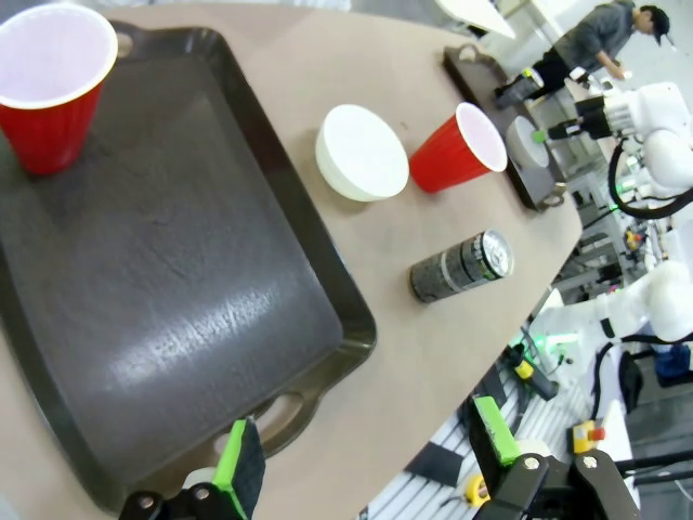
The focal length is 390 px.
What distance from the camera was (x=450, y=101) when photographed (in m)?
0.675

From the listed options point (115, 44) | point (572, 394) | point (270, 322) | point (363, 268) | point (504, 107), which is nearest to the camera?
point (115, 44)

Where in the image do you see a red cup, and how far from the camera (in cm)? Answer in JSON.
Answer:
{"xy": [48, 86], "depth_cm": 22.1}

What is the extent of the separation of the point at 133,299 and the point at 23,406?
0.121 meters

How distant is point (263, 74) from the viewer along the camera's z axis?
0.418 metres

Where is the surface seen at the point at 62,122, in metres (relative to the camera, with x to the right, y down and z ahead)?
(-0.179, -0.090, 0.190)

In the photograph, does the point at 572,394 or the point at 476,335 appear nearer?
the point at 476,335

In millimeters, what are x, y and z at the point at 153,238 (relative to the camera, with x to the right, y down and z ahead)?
(-154, -22, 289)

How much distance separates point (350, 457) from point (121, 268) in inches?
10.19

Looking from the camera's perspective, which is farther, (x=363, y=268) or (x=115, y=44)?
(x=363, y=268)

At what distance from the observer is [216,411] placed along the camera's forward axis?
28.0 cm

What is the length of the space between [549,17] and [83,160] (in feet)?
11.981

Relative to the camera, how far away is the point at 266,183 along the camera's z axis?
37.2 centimetres

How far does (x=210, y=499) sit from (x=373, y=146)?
388 millimetres

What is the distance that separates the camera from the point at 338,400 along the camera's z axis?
1.152ft

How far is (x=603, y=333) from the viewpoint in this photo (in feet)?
2.621

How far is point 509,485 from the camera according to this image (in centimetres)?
8.1

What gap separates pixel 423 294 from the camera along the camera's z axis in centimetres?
44.5
